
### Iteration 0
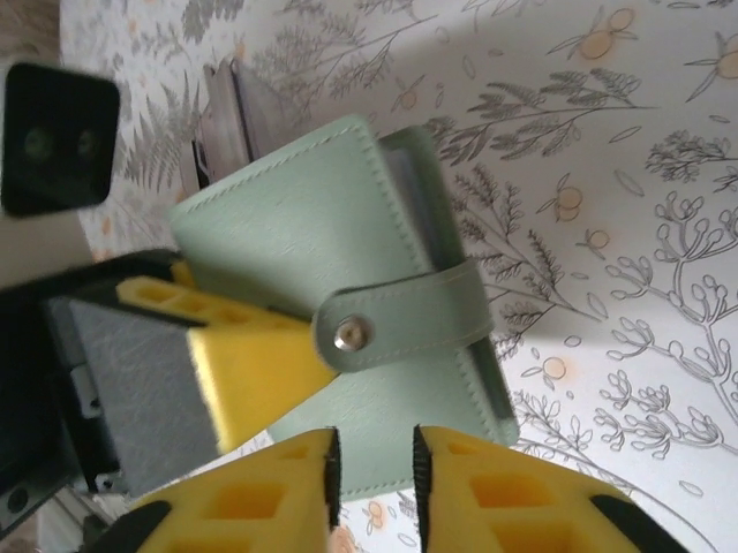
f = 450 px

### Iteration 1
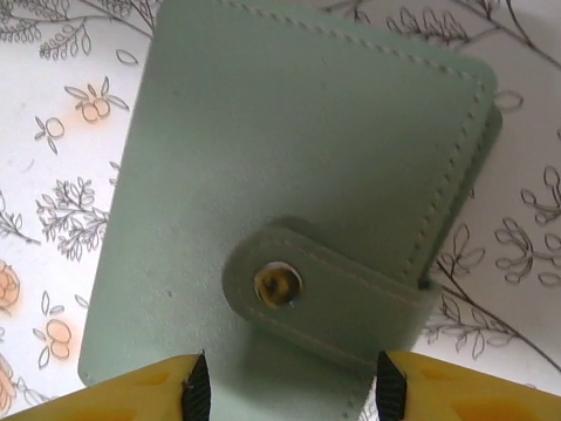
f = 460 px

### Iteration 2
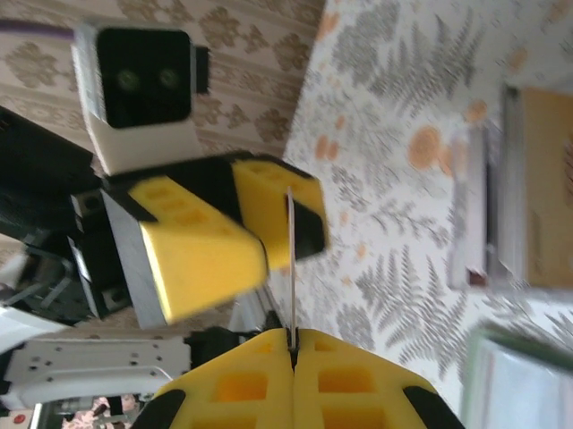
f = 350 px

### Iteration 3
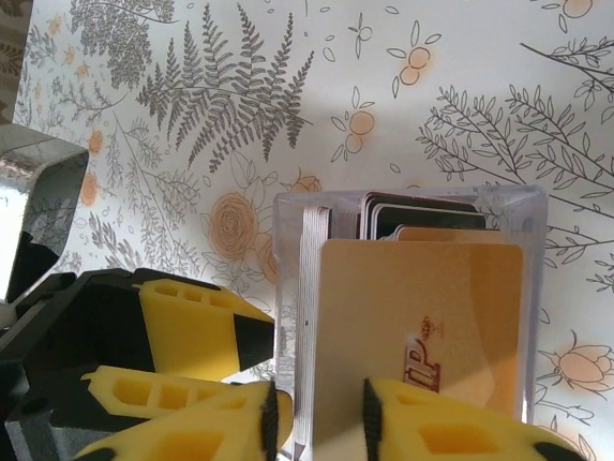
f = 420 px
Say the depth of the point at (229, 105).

25.1 cm

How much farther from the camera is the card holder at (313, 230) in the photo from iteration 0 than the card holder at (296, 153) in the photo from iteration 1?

2.8 cm

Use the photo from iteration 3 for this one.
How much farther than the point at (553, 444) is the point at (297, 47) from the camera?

16.1 cm

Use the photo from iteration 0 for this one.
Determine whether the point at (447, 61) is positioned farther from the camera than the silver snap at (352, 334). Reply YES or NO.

YES

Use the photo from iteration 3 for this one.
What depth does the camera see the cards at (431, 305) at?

9.9 cm

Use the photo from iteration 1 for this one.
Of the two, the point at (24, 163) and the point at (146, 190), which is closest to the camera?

the point at (146, 190)

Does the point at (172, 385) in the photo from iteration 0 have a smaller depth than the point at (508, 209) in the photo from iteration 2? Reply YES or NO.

YES

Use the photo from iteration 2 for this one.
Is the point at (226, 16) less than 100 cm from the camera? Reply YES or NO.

YES

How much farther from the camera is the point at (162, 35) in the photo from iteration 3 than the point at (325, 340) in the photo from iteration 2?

21.0 cm

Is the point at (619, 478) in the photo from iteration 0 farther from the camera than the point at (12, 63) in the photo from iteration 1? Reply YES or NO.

YES

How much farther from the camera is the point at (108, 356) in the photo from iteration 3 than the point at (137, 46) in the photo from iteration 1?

5.9 cm

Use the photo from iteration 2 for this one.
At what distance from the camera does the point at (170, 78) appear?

15.4 cm

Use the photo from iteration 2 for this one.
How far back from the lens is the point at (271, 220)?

14.9 cm

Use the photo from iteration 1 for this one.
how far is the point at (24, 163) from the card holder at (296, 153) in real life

9.1 cm

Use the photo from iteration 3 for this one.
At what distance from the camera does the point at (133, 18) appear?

31.4 cm

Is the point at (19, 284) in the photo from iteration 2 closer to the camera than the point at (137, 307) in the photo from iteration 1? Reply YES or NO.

NO

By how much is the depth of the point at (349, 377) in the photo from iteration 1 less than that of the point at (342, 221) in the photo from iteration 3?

4.1 cm

